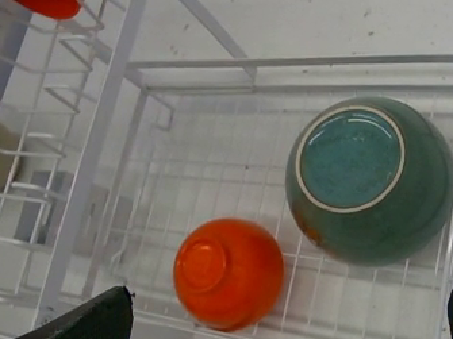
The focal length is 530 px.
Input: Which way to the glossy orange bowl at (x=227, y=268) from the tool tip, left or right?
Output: left
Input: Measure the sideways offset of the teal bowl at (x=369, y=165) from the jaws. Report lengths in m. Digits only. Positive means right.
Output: 0.059
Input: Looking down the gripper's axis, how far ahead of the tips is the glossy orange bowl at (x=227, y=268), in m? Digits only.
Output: 0.184
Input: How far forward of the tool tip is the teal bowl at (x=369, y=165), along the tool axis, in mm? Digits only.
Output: 216
